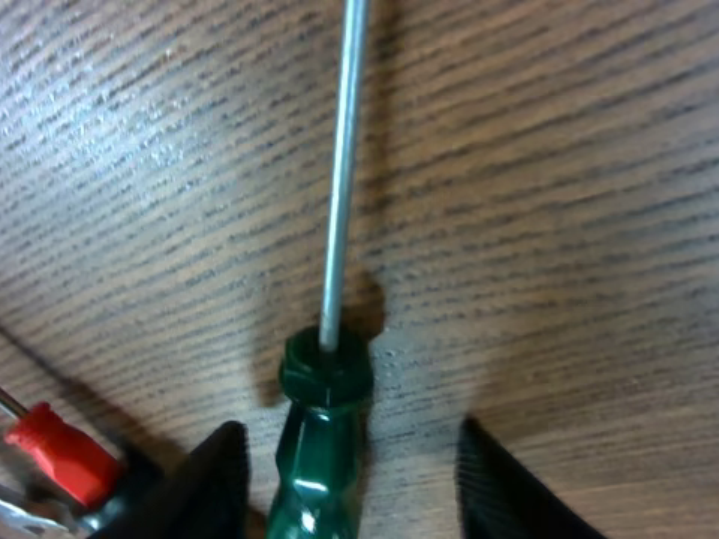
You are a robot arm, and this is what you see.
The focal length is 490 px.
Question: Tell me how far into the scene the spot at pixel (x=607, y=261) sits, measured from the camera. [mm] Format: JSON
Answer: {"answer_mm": 73}

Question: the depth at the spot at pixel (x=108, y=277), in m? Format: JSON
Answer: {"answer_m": 0.090}

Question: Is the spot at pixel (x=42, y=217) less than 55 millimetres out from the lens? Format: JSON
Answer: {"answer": false}

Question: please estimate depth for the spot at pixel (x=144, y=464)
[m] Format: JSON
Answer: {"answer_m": 0.115}

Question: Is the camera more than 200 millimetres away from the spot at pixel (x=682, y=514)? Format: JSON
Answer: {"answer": false}

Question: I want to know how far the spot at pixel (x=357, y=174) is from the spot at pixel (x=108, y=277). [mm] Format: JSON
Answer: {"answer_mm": 52}

